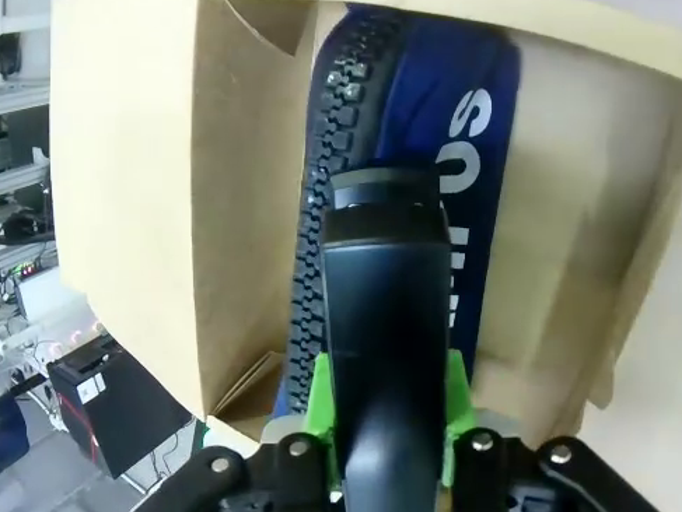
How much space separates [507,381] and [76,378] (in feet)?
5.647

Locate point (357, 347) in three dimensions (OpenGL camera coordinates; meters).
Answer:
(0.004, -0.020, -0.106)

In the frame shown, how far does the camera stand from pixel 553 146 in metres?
0.208

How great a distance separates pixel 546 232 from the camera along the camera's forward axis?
0.734 feet

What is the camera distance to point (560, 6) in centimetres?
11.7

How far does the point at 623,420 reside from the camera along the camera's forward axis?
0.235 metres

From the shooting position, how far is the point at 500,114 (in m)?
0.204

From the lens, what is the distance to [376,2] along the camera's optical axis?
0.143 m

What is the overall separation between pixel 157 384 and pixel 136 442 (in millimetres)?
259

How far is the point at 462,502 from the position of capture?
0.284 ft

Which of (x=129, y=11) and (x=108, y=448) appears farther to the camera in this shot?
(x=108, y=448)

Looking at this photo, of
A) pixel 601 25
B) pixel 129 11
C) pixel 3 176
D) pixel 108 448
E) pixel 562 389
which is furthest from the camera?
pixel 108 448

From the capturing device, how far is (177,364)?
10.83 inches

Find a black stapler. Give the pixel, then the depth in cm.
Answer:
(384, 333), 10.4 cm

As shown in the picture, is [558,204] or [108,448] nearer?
[558,204]

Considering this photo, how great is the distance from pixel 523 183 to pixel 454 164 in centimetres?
4.2

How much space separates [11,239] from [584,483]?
196.1cm

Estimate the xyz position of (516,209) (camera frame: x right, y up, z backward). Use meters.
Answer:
(0.083, 0.022, -0.227)
